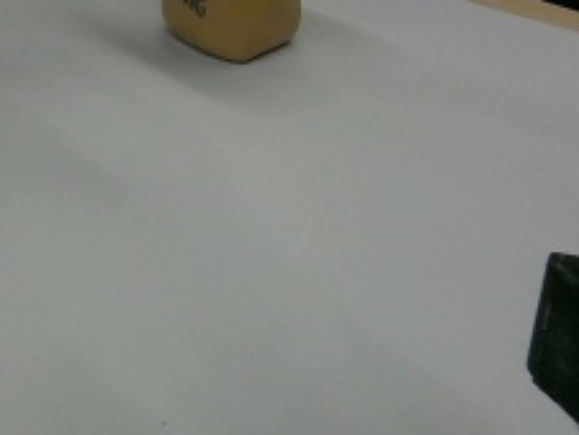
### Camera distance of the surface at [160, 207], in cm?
22.8 cm

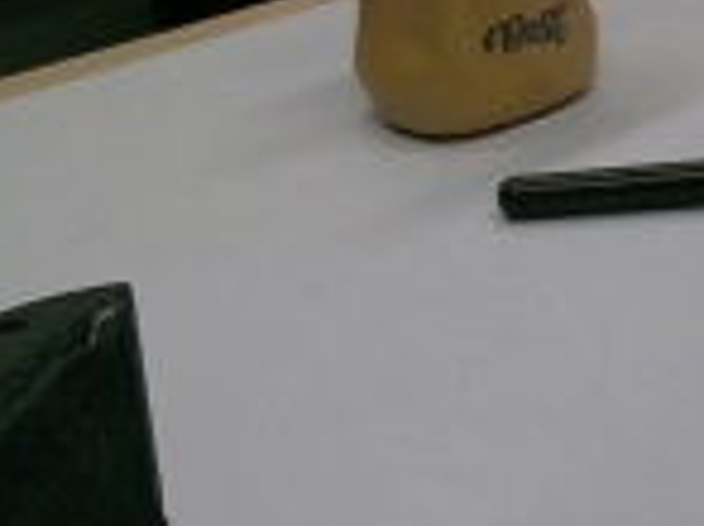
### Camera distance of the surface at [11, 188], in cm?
37.3 cm

